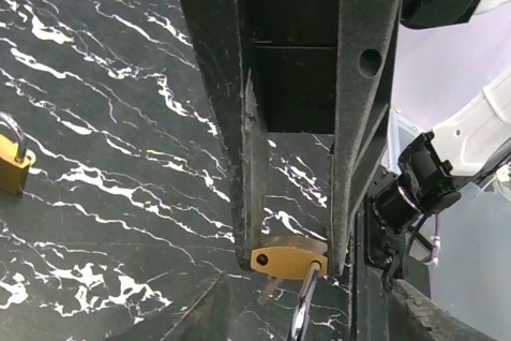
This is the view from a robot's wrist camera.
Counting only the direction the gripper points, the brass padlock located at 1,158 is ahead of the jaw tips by 187 mm.
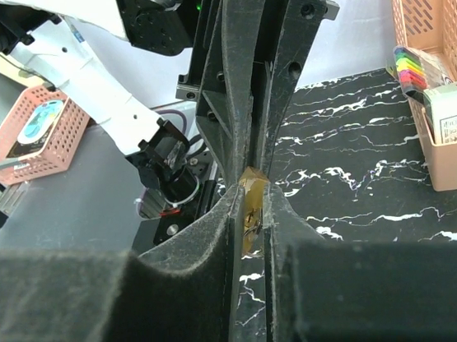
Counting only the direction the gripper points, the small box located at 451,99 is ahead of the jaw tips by 218 mm.
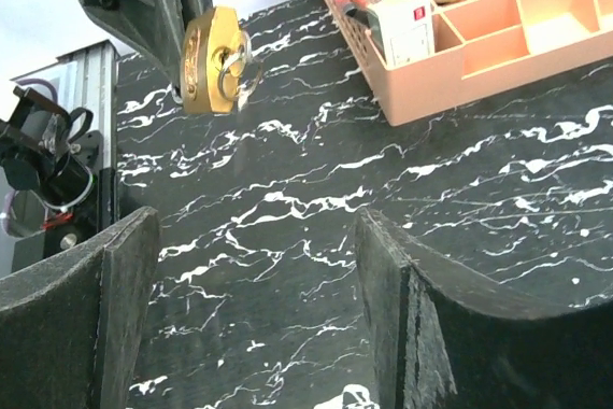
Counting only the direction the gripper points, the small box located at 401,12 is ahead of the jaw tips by 322 mm.
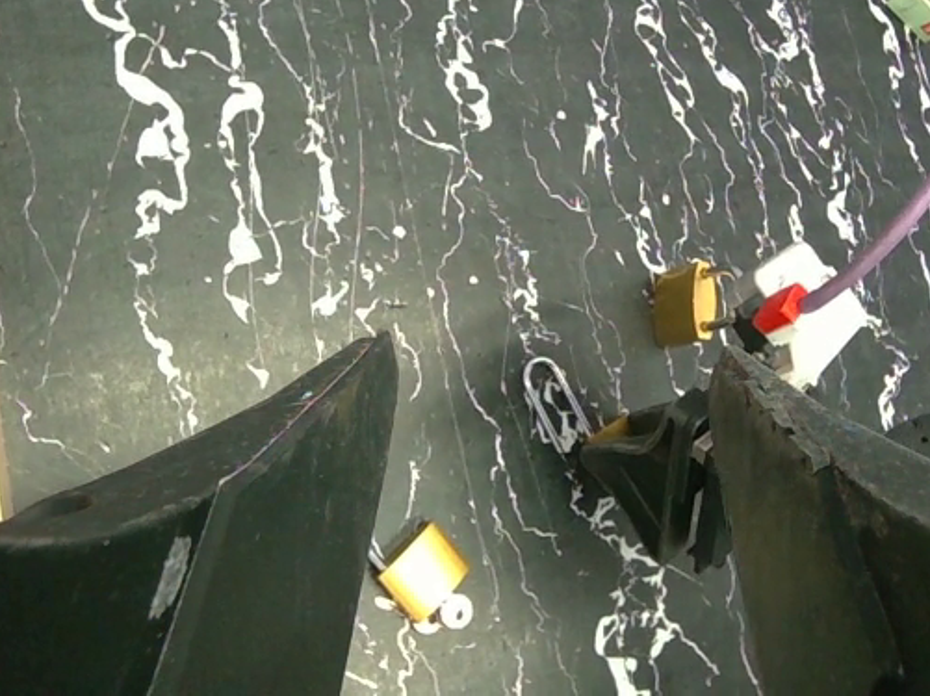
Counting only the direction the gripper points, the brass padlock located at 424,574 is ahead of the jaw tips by 46 mm.
